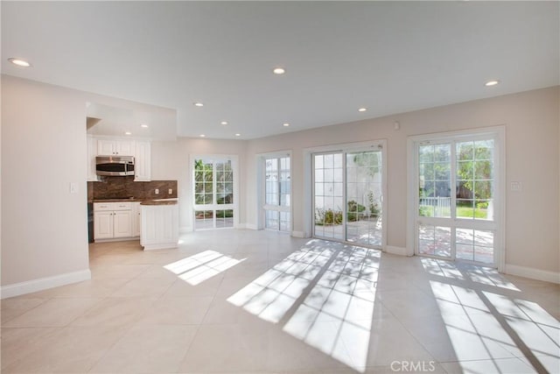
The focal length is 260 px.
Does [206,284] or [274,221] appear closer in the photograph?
[206,284]

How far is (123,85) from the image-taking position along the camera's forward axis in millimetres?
3273

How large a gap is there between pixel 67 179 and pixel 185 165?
12.0ft

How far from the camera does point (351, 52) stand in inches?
98.0

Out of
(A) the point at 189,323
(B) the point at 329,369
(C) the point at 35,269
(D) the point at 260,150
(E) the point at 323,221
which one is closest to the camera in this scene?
(B) the point at 329,369

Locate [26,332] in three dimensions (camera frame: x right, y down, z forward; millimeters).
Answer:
(-2251, 1291, 2311)

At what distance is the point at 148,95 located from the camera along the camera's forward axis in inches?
145

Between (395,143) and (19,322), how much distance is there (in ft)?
18.2

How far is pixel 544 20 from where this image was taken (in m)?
2.03

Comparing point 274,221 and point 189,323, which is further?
point 274,221

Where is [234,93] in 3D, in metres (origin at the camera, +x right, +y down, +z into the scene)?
(-0.63, -1.30, 3.62)

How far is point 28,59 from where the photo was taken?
261 cm

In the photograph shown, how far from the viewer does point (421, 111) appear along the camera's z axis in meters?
4.46

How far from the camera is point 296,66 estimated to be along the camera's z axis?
9.14 ft

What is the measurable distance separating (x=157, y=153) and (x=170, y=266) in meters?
3.63

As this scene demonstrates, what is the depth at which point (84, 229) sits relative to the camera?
3.54 m

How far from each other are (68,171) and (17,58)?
4.46ft

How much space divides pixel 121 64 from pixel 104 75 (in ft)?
1.47

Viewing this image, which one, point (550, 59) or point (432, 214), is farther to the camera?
point (432, 214)

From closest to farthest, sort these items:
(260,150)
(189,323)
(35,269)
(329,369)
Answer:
1. (329,369)
2. (189,323)
3. (35,269)
4. (260,150)

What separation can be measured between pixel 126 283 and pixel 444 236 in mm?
4965

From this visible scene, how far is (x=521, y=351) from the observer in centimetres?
206

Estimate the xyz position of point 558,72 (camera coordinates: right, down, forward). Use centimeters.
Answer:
(320, -132, 299)
